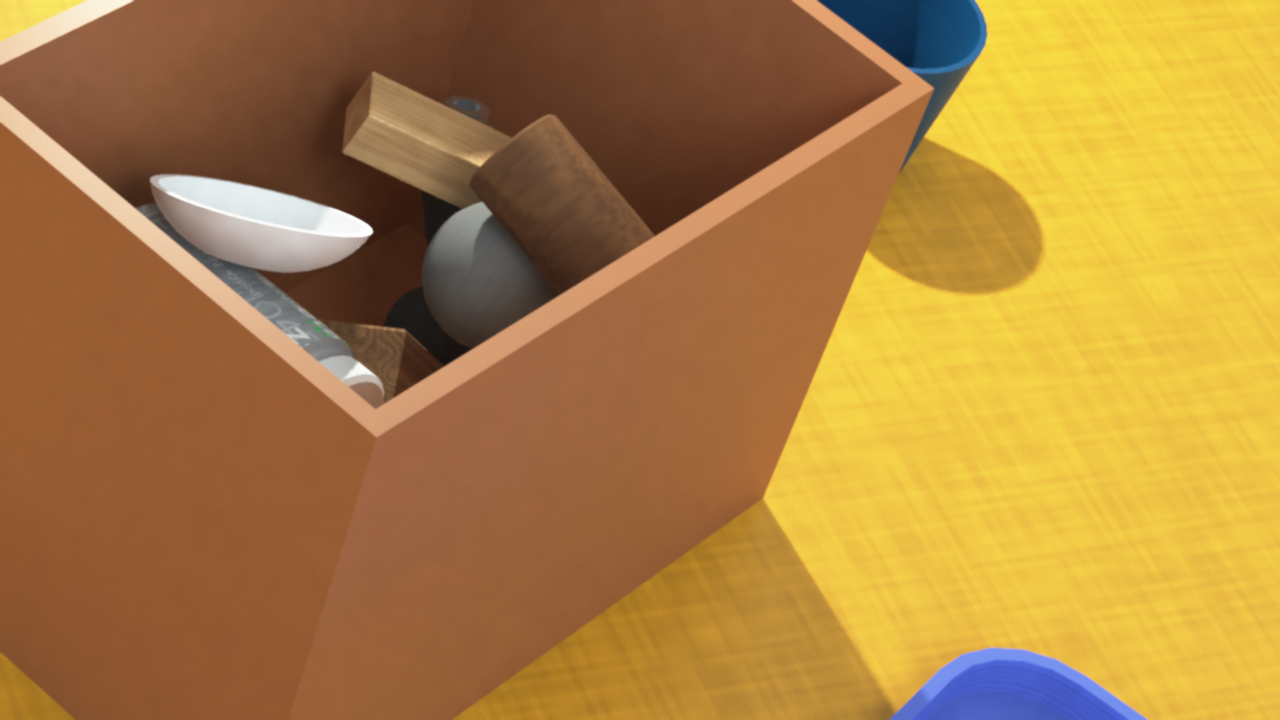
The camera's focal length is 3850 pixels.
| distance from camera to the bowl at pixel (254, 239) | 1.3 m |
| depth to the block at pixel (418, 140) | 1.4 m |
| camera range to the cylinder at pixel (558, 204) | 1.4 m |
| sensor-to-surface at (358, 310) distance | 1.5 m |
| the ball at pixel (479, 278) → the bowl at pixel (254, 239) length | 0.1 m |
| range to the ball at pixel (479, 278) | 1.4 m |
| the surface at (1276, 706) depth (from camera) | 1.5 m |
